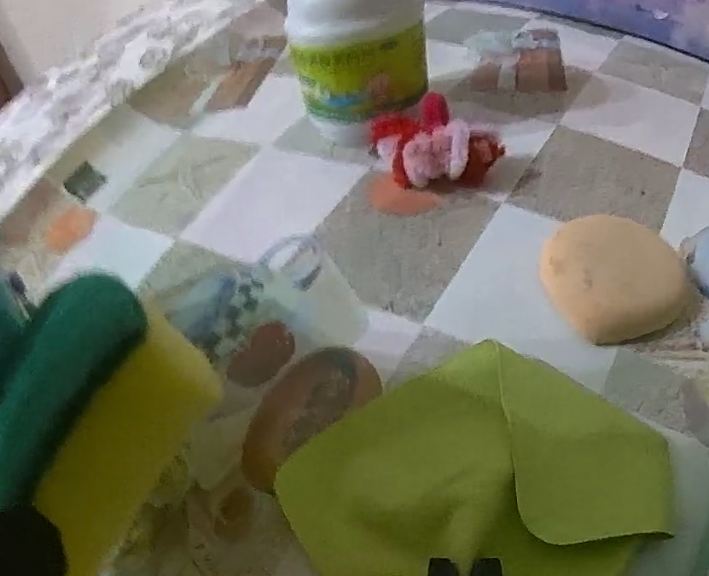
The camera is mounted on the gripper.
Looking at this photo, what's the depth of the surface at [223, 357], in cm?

approximately 17.9 cm

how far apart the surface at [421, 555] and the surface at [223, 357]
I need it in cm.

approximately 9.9 cm

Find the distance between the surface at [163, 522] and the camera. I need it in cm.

approximately 14.6 cm

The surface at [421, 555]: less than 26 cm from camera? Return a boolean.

true

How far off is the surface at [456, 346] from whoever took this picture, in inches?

approximately 6.4 in

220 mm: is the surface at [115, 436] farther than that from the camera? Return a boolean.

false

